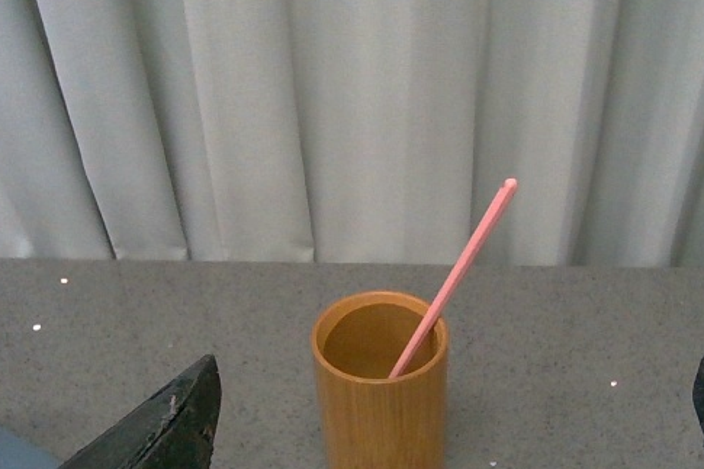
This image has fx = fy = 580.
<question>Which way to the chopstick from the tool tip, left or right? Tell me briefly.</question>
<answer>Confirmed: right.</answer>
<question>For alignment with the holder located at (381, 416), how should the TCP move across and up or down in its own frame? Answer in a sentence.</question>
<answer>The gripper should go 18 millimetres to the left and 179 millimetres down.</answer>
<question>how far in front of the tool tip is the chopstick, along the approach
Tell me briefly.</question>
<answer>About 209 millimetres along the axis.</answer>
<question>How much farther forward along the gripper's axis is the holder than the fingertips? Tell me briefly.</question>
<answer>About 157 millimetres.</answer>
